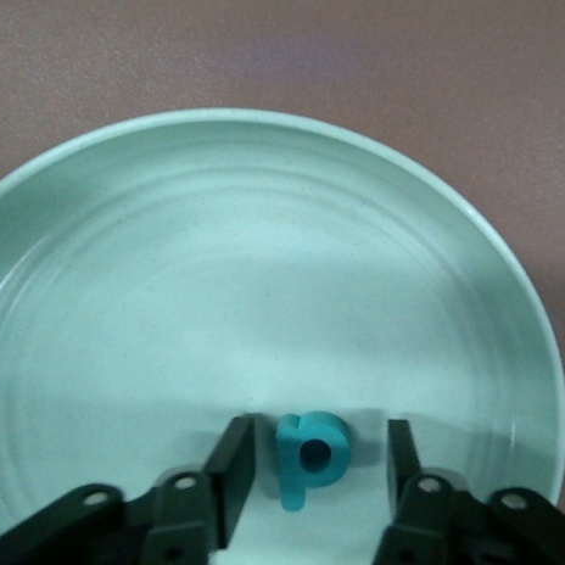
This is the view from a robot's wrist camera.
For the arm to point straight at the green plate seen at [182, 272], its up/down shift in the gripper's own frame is 62 millimetres up.
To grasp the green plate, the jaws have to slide left.
